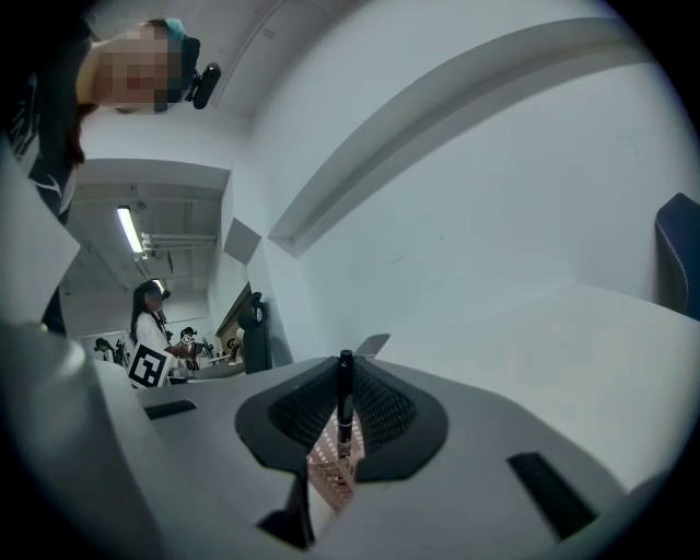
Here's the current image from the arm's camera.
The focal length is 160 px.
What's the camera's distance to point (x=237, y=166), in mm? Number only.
938
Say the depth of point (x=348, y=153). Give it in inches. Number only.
22
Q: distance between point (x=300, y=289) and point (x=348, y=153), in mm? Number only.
739
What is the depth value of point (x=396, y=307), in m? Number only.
0.61
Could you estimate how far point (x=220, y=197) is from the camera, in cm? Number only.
212
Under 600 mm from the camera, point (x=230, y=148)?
no
